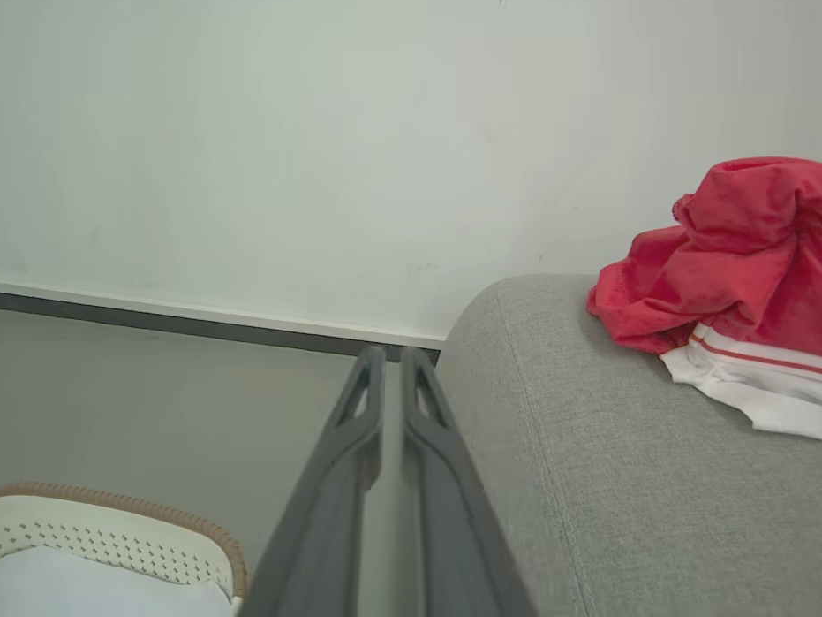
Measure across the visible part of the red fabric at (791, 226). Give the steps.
Physical span ≈ 11.6 cm
Edges: (770, 345), (803, 160)
Span in pixels = √((803 - 770)² + (345 - 160)²) = 188 px
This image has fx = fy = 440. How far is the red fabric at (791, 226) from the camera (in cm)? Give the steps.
Depth = focal length · physical span / span in pixels = 440 · 11.6 / 188 = 27.1 cm
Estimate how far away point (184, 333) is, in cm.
84.4
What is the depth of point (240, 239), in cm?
72.9
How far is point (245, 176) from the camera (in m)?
0.669
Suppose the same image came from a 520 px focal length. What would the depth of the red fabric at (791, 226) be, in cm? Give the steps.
Depth = focal length · physical span / span in pixels = 520 · 11.6 / 188 = 32.1 cm
